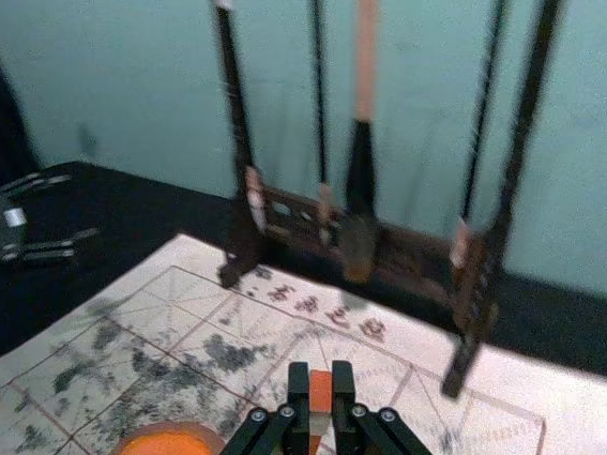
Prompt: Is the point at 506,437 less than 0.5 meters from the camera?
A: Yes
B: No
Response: A

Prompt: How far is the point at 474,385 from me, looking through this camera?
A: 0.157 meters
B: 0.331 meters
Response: B

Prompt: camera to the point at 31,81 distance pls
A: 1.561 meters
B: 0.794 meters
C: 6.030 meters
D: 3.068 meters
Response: B

